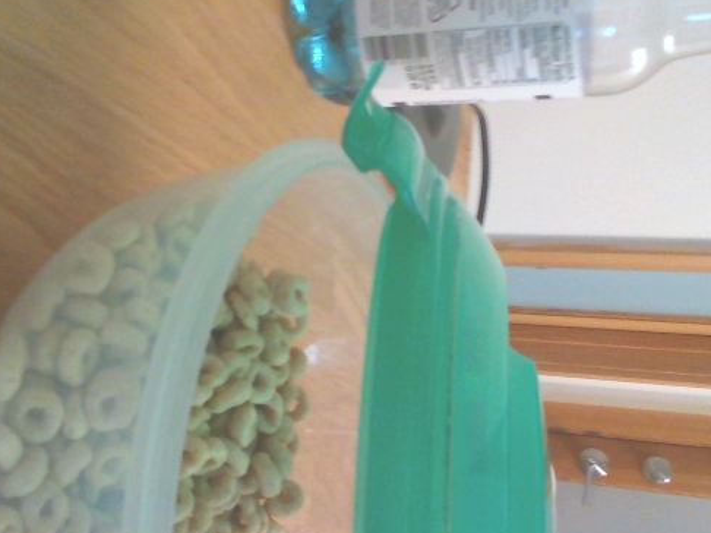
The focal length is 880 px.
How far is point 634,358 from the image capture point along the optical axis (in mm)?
1107

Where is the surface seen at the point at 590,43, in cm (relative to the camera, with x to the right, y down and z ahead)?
(8.5, -8.1, 32.5)

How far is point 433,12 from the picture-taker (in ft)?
1.099

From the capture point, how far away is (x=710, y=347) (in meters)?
1.081

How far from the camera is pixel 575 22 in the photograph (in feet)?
1.057

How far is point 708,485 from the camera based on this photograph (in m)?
1.140

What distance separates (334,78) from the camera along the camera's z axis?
0.370 m

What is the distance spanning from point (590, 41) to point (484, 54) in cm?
3.8

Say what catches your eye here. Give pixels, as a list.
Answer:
- lid (455,418)

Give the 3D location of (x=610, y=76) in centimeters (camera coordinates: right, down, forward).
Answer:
(9.5, -7.1, 33.5)

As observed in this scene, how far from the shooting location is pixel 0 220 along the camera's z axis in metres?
0.234

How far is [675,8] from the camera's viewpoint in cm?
31.7
